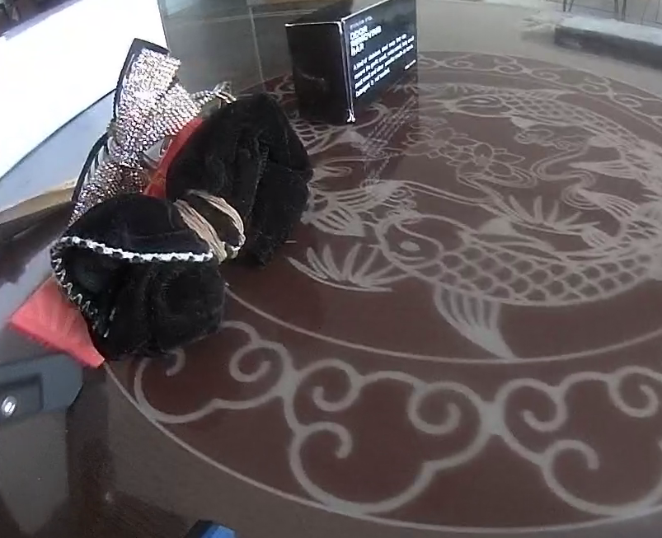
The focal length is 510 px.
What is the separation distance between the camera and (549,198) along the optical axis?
0.622 feet

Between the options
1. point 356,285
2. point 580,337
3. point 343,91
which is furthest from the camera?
point 343,91

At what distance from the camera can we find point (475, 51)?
0.345 metres

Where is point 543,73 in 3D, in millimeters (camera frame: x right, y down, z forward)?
(131, -137, 301)

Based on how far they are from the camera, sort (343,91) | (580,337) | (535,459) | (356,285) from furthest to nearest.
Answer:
1. (343,91)
2. (356,285)
3. (580,337)
4. (535,459)

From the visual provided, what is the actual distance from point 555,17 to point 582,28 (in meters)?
0.073

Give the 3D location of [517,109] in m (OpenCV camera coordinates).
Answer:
(0.096, -0.091, 0.257)

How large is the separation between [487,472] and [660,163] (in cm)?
18.4

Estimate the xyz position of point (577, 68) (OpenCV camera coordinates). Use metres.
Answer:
(0.160, -0.150, 0.308)

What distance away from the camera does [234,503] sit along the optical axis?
118mm

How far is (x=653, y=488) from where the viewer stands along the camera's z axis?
0.096 metres

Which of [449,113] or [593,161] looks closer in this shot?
[593,161]

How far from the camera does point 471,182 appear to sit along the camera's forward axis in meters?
0.205

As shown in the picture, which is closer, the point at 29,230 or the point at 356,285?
the point at 356,285

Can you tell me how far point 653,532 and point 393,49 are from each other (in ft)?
0.915

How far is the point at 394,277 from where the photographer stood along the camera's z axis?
6.61 inches

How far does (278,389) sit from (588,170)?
0.533 ft

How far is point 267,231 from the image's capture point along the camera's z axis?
17.4cm

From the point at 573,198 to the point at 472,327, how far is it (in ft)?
0.277

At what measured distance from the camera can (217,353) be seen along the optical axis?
15.8 cm

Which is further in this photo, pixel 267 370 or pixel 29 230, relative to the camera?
pixel 29 230

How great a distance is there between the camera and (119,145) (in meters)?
0.200

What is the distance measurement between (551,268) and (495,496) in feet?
0.278
